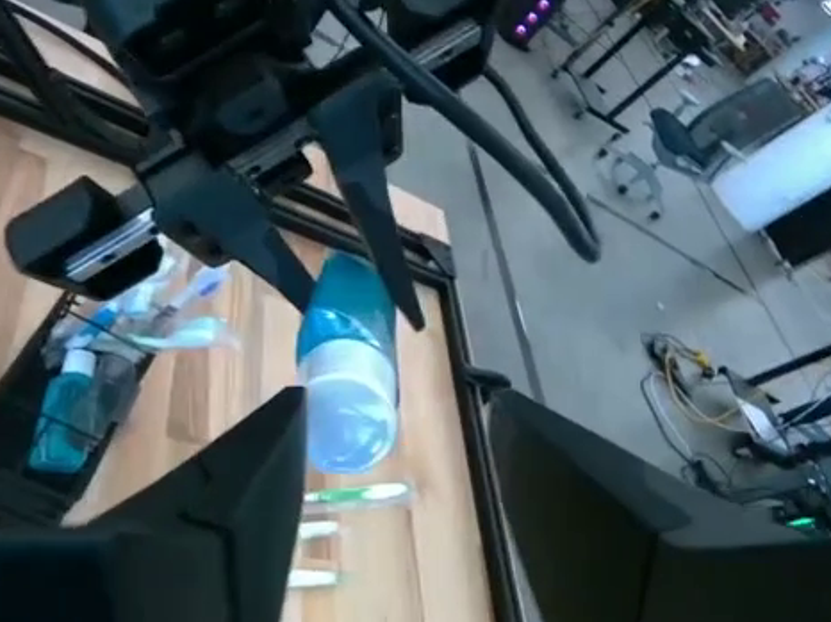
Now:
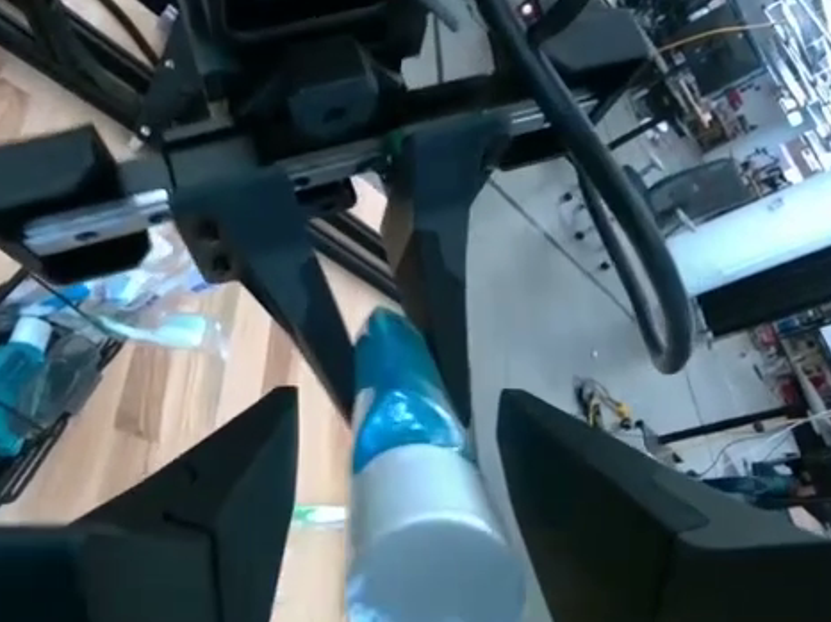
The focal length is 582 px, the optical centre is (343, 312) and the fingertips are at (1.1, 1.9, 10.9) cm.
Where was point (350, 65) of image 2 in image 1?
[252, 75]
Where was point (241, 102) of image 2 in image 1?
[186, 126]
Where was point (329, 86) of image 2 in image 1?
[241, 96]
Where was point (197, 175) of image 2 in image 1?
[169, 190]
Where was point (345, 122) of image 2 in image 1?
[267, 116]
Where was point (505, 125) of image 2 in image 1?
[388, 81]
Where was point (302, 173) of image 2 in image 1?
[252, 163]
